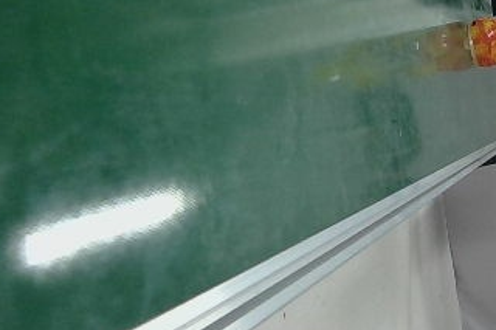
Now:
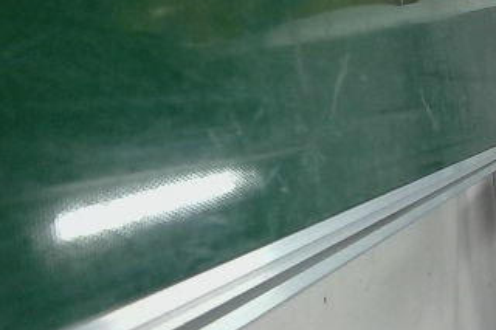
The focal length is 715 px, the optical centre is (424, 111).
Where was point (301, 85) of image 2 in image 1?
[280, 124]
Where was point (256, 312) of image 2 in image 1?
[249, 325]
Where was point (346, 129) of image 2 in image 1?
[317, 160]
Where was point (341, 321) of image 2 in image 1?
out of view
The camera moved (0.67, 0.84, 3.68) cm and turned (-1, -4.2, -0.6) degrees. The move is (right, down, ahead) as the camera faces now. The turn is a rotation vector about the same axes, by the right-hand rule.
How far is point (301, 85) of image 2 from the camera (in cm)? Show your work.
Match in image 1: (280, 124)
Lens distortion: small
Corrected for the turn = (280, 124) rotated by (1, 4.2, 0.6) degrees = (334, 110)
Shift in x = 334 − 301 = 33 px
Pixels from centre = 334 − 424 = -90 px
Depth = (focal length × move right − pixels from centre × move ahead) / shift = (715 × 0.67 − (-90) × 3.68) / 33 = (479.05 − (-331.2)) / 33 = 810.25 / 33 = 24.6 cm
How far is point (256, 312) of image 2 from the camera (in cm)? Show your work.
Match in image 1: (249, 325)
Lens distortion: small
Corrected for the turn = (249, 325) rotated by (1, 4.2, 0.6) degrees = (302, 307)
Shift in x = 302 − 256 = 46 px
Pixels from centre = 302 − 424 = -122 px
Depth = (focal length × move right − pixels from centre × move ahead) / shift = (715 × 0.67 − (-122) × 3.68) / 46 = (479.05 − (-448.96)) / 46 = 928.01 / 46 = 20.2 cm
